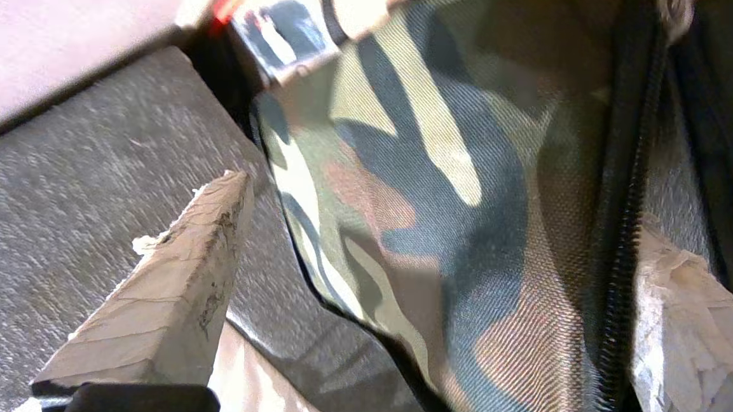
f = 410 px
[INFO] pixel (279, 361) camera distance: 73.2 centimetres
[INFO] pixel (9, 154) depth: 51.0 centimetres
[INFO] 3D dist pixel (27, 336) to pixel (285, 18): 52.2 centimetres
